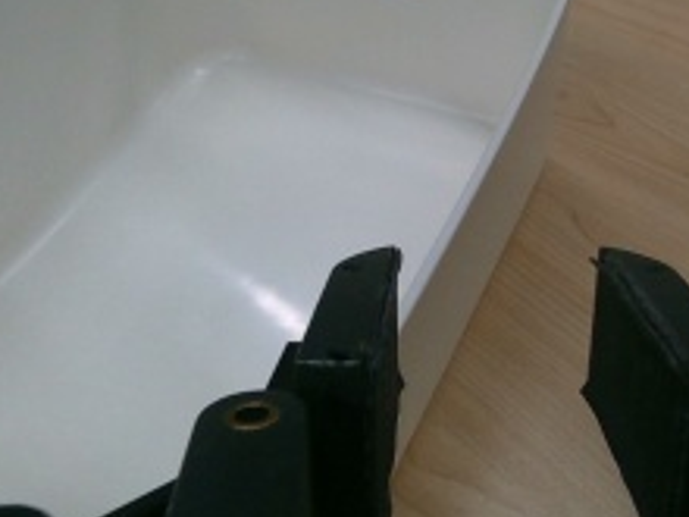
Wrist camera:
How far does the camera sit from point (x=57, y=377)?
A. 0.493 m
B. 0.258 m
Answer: B
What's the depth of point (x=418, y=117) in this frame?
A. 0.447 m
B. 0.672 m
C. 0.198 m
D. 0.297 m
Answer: D
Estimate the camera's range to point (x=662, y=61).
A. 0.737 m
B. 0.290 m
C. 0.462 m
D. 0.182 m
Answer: B
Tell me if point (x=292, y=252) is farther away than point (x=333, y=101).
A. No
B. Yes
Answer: A
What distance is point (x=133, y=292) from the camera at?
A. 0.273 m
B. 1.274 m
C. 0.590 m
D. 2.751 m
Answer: A
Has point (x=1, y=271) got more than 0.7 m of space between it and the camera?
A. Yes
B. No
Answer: B
